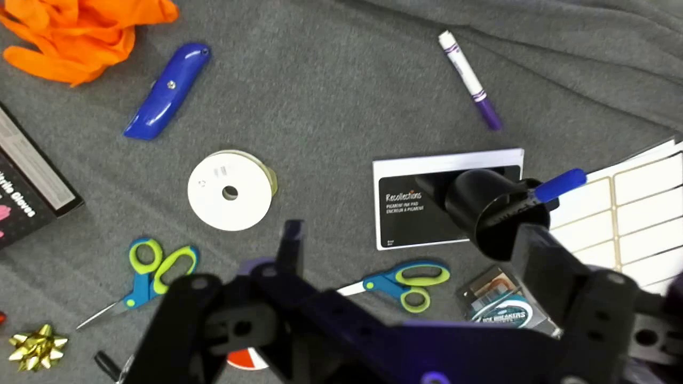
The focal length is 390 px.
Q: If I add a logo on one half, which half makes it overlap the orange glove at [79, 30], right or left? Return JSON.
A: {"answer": "left"}
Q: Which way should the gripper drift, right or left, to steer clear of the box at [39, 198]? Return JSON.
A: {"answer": "right"}
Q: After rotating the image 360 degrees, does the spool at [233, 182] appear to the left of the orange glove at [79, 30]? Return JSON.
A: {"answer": "no"}
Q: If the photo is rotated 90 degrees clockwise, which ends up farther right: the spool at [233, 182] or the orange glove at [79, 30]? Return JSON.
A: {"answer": "the orange glove"}
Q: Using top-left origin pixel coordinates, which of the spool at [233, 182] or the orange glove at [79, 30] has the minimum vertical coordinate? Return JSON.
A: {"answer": "the orange glove"}
